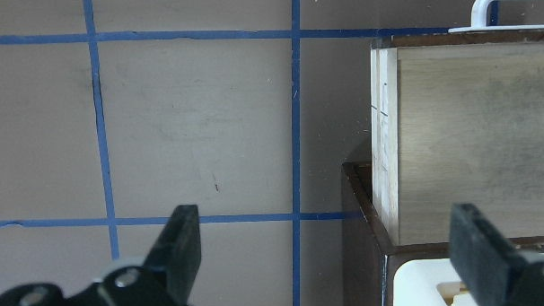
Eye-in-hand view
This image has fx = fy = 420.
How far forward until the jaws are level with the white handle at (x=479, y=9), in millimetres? It's 216 millimetres.
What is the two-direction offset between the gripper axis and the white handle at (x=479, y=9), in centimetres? It's 13.9 centimetres right and 7.8 centimetres up.
